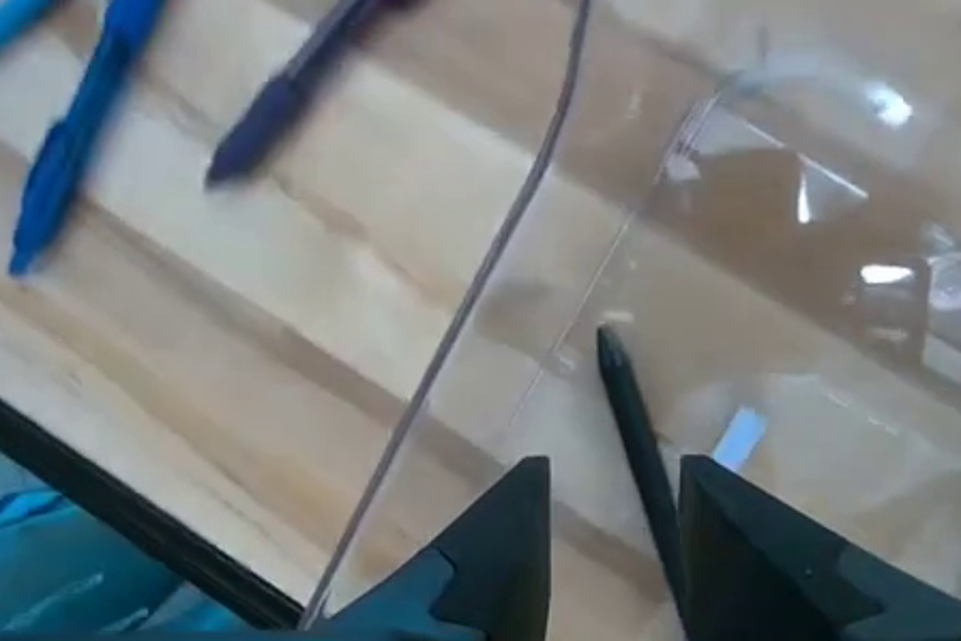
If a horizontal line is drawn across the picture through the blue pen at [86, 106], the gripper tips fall below it.
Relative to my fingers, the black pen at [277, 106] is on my left.
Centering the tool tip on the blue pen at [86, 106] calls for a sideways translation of 17 cm left.
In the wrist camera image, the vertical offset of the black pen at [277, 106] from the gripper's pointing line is 6 cm up.
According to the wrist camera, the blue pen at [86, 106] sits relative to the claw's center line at 6 cm up.
